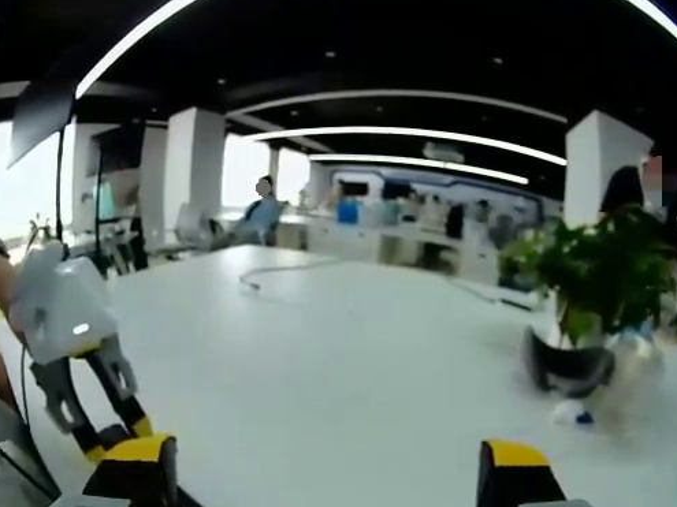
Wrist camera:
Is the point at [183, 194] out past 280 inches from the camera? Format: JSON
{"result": false}
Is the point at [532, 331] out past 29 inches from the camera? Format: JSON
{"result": false}
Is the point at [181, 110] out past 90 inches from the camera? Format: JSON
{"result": true}
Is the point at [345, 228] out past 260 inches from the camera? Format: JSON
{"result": false}
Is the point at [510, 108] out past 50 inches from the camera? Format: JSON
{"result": true}
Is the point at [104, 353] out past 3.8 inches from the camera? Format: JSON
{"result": true}
